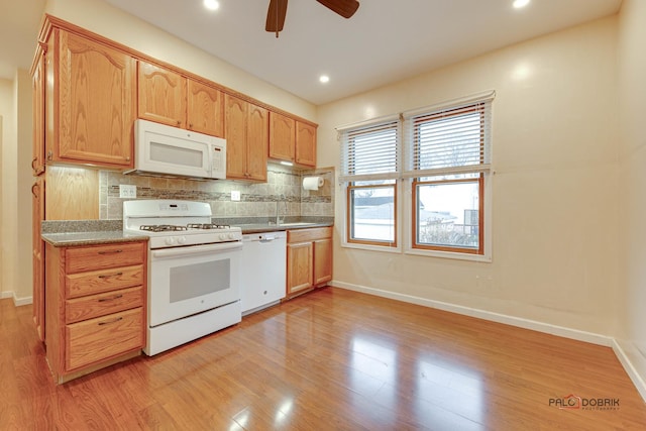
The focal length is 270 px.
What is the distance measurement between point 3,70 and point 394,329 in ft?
16.6

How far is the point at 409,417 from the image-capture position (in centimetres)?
147

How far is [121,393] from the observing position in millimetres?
1651

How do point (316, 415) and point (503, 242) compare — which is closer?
point (316, 415)

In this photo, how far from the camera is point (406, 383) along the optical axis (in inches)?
69.6

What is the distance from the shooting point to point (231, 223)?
3.39 m

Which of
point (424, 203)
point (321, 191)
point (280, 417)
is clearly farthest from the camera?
point (321, 191)

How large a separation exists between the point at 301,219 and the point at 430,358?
2801 millimetres

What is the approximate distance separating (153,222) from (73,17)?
162 cm

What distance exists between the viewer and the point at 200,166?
2662mm

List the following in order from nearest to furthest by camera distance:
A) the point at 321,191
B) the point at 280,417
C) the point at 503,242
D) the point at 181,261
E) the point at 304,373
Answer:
the point at 280,417
the point at 304,373
the point at 181,261
the point at 503,242
the point at 321,191

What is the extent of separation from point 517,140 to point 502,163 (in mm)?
230

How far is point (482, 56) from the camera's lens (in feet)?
9.17

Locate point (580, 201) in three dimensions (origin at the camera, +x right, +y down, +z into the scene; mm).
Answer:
(2185, -120, 2326)

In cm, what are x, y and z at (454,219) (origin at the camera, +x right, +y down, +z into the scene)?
(146, 4, 304)

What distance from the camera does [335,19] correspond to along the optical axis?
2.30 metres

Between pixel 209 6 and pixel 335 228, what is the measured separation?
280cm

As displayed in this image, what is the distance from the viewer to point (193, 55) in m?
2.70

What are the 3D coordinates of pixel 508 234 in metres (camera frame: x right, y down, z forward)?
(1.79, 0.19, 2.66)

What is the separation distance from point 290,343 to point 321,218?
2142 millimetres

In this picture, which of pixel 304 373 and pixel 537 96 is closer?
pixel 304 373

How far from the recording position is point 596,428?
1404mm
